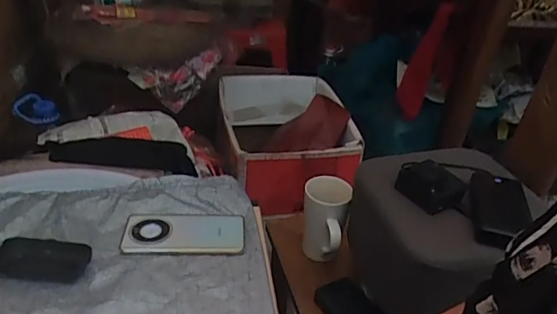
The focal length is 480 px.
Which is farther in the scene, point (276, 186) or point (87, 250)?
point (276, 186)

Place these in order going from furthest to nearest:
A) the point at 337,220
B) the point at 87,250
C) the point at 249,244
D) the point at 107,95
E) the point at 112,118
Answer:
1. the point at 107,95
2. the point at 112,118
3. the point at 337,220
4. the point at 249,244
5. the point at 87,250

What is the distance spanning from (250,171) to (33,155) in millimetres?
526

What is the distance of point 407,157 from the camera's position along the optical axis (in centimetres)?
80.5

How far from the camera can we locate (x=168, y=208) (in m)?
0.690

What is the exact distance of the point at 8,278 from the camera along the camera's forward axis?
565 mm

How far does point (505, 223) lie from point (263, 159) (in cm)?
63.8

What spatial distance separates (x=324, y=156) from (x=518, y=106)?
1108 mm

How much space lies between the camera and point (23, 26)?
1.219m

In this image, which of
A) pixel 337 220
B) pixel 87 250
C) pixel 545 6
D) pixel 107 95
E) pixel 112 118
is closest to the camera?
pixel 87 250

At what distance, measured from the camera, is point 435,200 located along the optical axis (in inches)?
27.60

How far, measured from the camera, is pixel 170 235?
63.7 centimetres

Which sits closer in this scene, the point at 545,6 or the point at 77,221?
the point at 77,221

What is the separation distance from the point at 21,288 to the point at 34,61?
3.012 feet

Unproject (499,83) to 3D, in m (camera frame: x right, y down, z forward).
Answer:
(1.019, -0.340, 2.203)

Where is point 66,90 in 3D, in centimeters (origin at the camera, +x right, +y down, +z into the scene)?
(-58.8, -18.5, 132.1)

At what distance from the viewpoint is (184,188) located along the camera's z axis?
28.70 inches

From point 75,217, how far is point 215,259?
0.671 ft

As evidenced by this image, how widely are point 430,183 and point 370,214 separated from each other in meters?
0.139

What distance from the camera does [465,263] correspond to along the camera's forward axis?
0.616 meters

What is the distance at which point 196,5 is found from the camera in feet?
5.173

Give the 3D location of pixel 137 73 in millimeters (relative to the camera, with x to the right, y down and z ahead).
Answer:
(-358, -212, 1212)

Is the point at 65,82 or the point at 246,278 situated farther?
the point at 65,82
